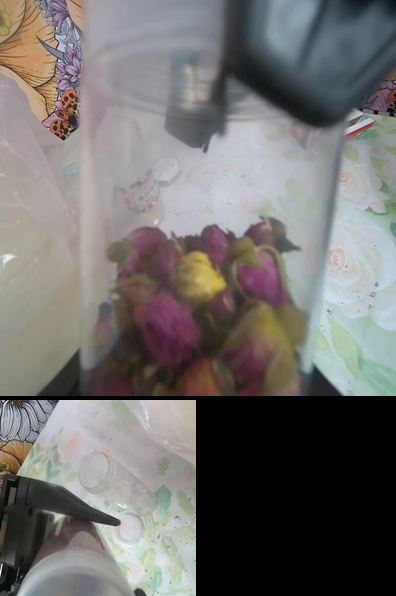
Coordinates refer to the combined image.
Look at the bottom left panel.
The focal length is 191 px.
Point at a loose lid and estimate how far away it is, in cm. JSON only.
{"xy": [129, 527], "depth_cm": 38.9}
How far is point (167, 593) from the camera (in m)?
0.319
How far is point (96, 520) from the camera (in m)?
0.161
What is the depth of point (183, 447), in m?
0.146
